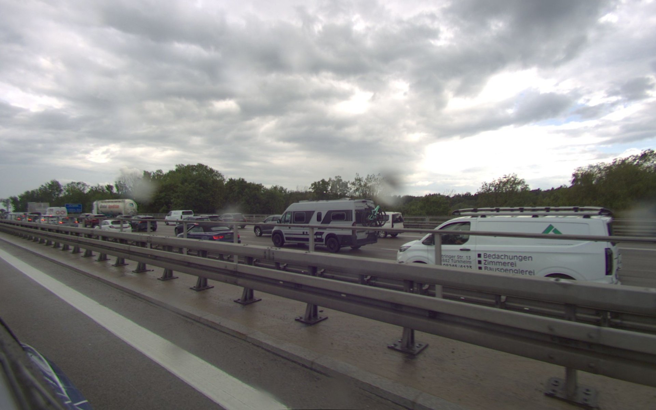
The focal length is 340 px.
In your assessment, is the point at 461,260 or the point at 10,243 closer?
the point at 461,260

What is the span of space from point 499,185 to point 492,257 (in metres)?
75.0

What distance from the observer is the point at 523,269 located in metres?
7.49

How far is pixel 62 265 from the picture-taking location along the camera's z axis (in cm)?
908

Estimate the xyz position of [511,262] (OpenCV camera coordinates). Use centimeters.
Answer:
(421, 129, 762)

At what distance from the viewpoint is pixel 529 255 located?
7415mm

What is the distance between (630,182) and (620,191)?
2595 millimetres

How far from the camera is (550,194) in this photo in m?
53.1

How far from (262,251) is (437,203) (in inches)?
2179

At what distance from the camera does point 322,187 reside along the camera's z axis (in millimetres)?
70821

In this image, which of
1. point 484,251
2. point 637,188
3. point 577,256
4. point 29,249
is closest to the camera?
point 577,256

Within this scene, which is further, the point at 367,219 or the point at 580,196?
the point at 580,196

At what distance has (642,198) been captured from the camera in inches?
1392

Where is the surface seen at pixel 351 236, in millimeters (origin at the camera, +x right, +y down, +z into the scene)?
(1319, 1452, 15791)

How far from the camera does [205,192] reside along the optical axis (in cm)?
7948

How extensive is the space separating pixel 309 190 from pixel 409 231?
64.9m

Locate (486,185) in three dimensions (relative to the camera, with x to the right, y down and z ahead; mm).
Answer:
(35825, -3930, 74904)

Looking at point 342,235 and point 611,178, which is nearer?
point 342,235

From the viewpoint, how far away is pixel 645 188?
3385cm

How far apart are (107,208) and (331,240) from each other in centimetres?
5727

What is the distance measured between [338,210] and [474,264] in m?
8.82

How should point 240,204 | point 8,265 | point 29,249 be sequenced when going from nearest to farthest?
point 8,265 → point 29,249 → point 240,204

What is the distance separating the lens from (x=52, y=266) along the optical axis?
922 cm
